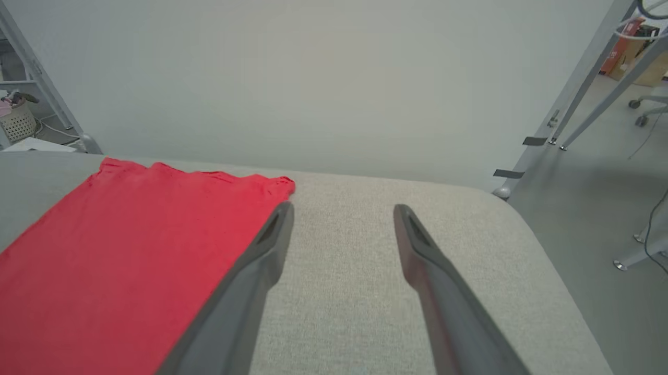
Tell me the distance from the viewpoint to the spot at x=381, y=17. Tell me briefly.
Roughly 0.428m.

What's the distance from my viewpoint to the spot at x=246, y=62? Tell me briefly.
Roughly 0.511m from the viewpoint.

Would you say the spot at x=257, y=101 sits under 0.2m away from the camera? Return a boolean.
False

For the log: distance between the spot at x=257, y=101 and the spot at x=246, y=62? Tell me briefly.
~0.084m

What's the z-distance of the spot at x=475, y=65 from the camera? Tell me briefly.
Roughly 0.456m from the viewpoint.

Distance, the spot at x=381, y=17 to the spot at x=475, y=65? Tell me briefly.
Roughly 0.192m.

